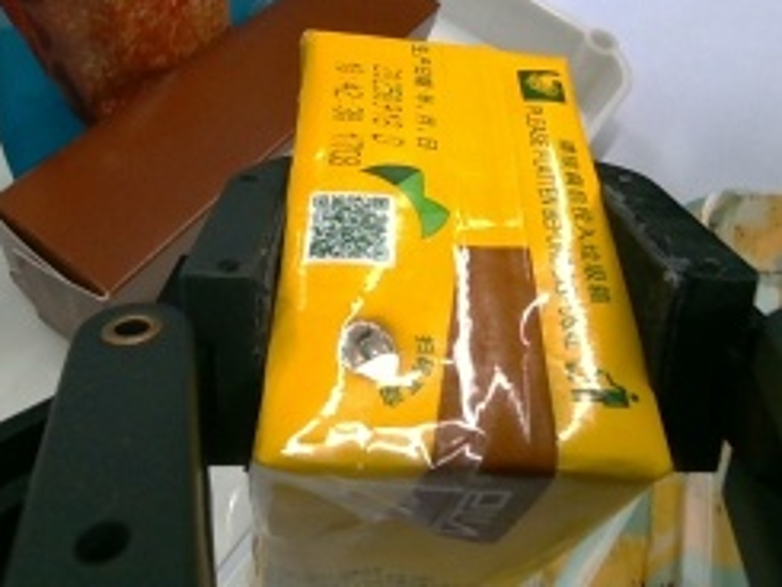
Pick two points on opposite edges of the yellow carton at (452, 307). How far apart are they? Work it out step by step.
Real span ≈ 4.1 cm
Edge pixels: (276, 307), (627, 307)
Apparent span = 627 - 276 = 351 px
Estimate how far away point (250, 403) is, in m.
0.08
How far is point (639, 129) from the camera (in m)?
0.35
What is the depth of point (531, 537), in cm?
8.6
